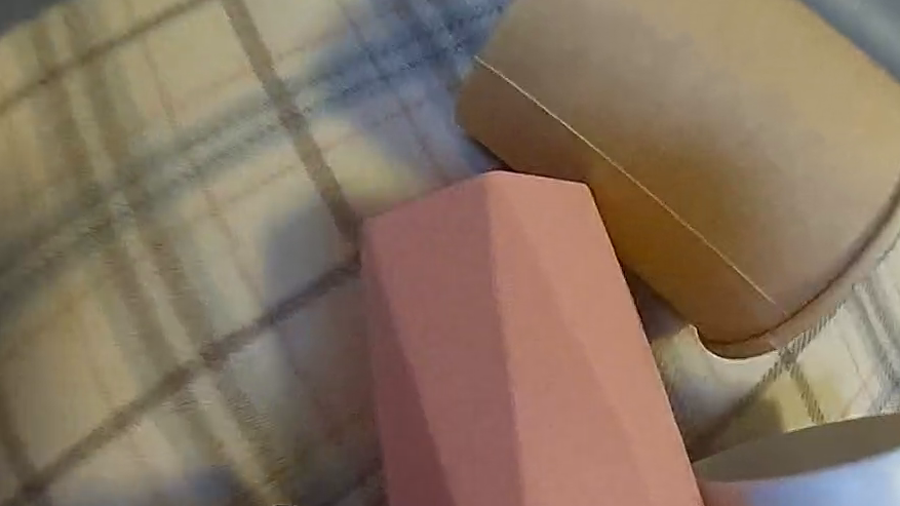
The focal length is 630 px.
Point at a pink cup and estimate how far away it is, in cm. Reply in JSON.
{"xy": [534, 439], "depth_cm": 9.9}
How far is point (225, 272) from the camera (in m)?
0.138
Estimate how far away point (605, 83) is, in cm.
11.3
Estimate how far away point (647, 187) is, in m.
0.123
